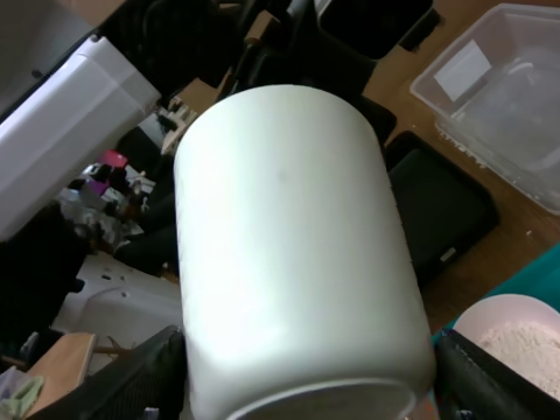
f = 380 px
Which one's nearer, the surface at (197, 366) or the surface at (433, 254)? Reply in plain English.
The surface at (197, 366) is in front.
Measure the straight-line distance from the surface at (228, 110) to the surface at (302, 135). Reply in plain English.
22 millimetres
Camera distance of the surface at (15, 181)? Reply in plain English.
274 millimetres, roughly.
